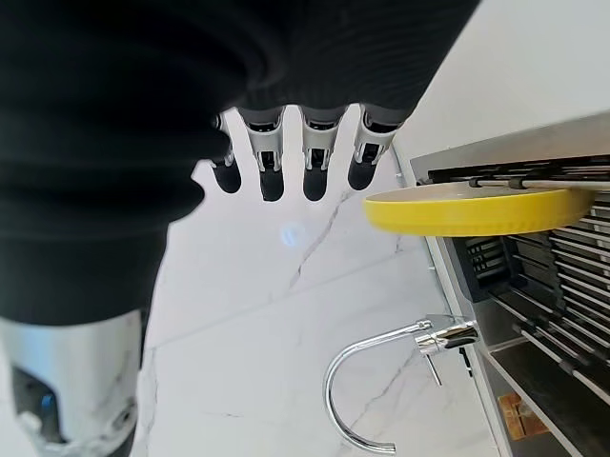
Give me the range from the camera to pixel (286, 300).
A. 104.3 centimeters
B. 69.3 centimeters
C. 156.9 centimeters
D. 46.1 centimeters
B.
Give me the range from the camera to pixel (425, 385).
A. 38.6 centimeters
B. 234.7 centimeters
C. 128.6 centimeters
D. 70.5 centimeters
D.
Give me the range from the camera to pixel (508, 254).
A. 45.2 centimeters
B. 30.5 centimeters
A.
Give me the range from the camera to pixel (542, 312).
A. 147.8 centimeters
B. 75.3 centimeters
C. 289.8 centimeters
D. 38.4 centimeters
D.
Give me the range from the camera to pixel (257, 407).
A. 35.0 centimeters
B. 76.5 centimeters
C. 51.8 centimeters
B.
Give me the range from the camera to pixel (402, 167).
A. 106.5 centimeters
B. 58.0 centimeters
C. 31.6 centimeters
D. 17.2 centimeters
B.
